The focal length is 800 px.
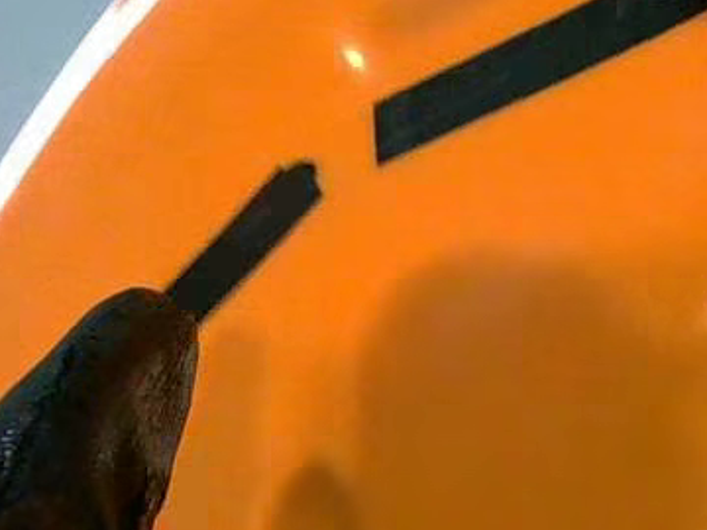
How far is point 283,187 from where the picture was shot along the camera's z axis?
0.524ft

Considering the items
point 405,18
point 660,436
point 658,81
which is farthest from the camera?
point 405,18

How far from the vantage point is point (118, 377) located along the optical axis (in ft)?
0.265

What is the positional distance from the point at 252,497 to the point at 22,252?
10.9 centimetres

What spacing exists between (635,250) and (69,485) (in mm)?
69

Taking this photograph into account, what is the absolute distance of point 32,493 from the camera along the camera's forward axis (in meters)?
0.067

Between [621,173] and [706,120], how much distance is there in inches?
0.50

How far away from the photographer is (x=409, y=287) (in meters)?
0.124

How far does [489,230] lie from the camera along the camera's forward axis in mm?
118

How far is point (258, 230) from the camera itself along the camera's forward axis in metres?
0.157

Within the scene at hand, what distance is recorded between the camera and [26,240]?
0.198 m

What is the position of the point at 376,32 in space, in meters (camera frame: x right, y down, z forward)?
(0.005, -0.049, 0.166)

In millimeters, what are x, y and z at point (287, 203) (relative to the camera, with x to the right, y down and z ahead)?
(-13, -12, 156)

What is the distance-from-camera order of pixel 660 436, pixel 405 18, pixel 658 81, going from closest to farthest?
pixel 660 436, pixel 658 81, pixel 405 18

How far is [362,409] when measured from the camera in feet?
0.381

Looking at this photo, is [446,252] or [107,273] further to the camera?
[107,273]

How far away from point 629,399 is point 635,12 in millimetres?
66

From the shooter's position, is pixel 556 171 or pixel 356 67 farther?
pixel 356 67

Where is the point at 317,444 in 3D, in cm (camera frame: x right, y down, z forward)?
(-0.5, 2.6, 11.7)

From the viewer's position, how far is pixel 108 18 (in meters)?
0.229

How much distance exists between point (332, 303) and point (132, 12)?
13.3 cm

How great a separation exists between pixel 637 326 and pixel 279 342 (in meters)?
0.064

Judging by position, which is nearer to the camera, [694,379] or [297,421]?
[694,379]
